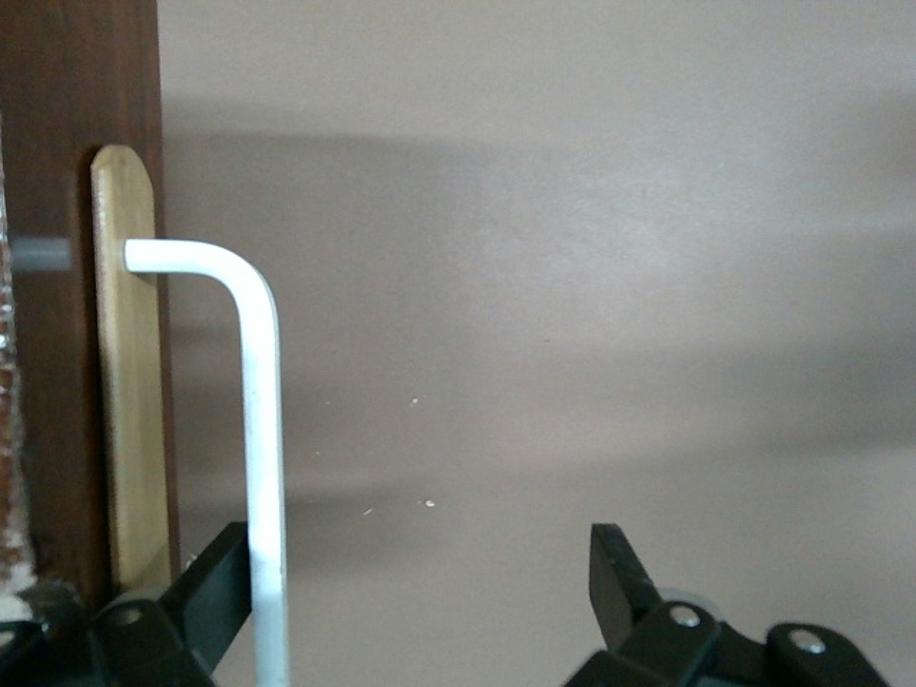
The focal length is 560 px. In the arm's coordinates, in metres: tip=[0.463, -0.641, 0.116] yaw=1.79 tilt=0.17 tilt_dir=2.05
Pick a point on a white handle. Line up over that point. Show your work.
White handle: at (258, 430)
Where the gripper would land: (404, 458)
Error right in the picture ≈ -0.041 m
Error up in the picture ≈ 0.047 m
Picture right, in the arm's axes = (cos(yaw), sin(yaw)) = (cos(1.79), sin(1.79)) = (-0.217, 0.976)
Picture up, in the arm's axes = (-sin(yaw), cos(yaw)) = (-0.976, -0.217)
Move = error right × picture right + error up × picture up = -0.041 × (-0.217, 0.976) + 0.047 × (-0.976, -0.217) = (-0.037, -0.050) m
Target = tip + move = (0.463, -0.641) + (-0.037, -0.050) = (0.426, -0.691) m
Length of the move = √((-0.037)² + (-0.050)²) = 0.062 m
Lined up before the move (within 0.02 m)? 0.062 ≥ 0.02, so no
